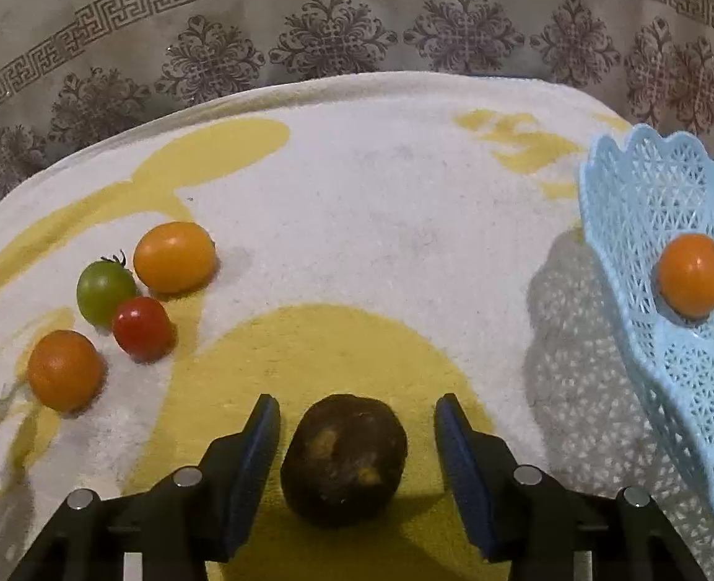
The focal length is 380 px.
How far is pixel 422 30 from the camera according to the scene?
1.224ft

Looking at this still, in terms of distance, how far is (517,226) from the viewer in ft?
0.57

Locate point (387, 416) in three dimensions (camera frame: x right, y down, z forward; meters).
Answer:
(0.009, 0.036, 0.104)

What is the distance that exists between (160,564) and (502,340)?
5.11 inches

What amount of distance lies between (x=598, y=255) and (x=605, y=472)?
7.2 cm

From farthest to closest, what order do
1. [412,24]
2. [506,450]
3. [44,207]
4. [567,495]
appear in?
[412,24]
[44,207]
[506,450]
[567,495]

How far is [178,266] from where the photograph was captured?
0.17 m

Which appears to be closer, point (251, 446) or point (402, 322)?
point (251, 446)

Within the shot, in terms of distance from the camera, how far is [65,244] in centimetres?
23.2

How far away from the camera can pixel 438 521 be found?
0.10 metres

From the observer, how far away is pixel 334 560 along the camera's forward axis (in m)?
0.09

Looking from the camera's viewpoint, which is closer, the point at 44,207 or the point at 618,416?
the point at 618,416

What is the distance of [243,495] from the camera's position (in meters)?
0.08

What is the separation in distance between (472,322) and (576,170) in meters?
0.13

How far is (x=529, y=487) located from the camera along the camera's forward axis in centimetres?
6.9

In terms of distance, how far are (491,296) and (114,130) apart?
517 mm

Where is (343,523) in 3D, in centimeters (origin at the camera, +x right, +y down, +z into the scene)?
(-0.4, 6.4, 9.2)

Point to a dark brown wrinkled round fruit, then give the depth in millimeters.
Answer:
[345,468], 92 millimeters
